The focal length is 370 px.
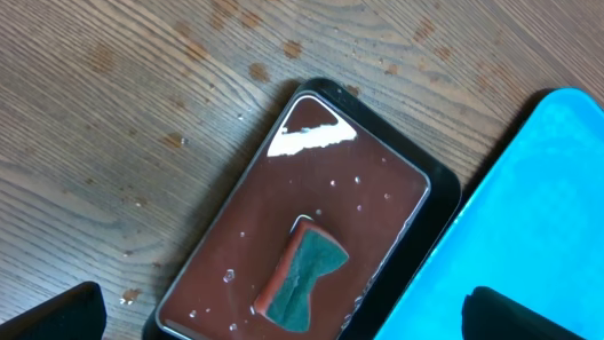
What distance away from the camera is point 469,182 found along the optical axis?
15.81 inches

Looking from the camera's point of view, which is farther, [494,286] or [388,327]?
[494,286]

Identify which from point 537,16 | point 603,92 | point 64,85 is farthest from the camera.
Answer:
point 603,92

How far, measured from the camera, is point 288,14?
33.0 centimetres

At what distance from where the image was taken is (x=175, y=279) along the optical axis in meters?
0.32

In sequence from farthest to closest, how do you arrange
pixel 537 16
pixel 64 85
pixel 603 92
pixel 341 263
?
pixel 603 92
pixel 537 16
pixel 341 263
pixel 64 85

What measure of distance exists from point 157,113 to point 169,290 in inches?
6.08

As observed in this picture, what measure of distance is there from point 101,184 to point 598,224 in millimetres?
543

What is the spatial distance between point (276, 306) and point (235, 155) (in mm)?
144

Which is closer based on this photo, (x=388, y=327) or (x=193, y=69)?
(x=193, y=69)

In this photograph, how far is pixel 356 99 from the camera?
35.0cm

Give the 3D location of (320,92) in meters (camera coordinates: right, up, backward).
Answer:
(0.017, 0.071, -0.341)

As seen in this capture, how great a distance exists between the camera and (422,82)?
1.225ft

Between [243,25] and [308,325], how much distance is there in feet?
0.94

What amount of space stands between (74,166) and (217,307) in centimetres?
17.4

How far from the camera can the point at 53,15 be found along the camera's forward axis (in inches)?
11.03

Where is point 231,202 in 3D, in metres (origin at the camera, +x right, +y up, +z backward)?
(-0.063, -0.029, -0.331)

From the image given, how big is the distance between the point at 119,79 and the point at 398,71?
0.25 meters

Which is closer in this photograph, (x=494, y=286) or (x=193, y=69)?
(x=193, y=69)

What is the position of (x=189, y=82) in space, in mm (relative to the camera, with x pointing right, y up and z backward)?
(-96, 74, -314)

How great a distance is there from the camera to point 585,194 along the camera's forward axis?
17.38 inches

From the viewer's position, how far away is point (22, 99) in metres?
0.28

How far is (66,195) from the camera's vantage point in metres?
0.30
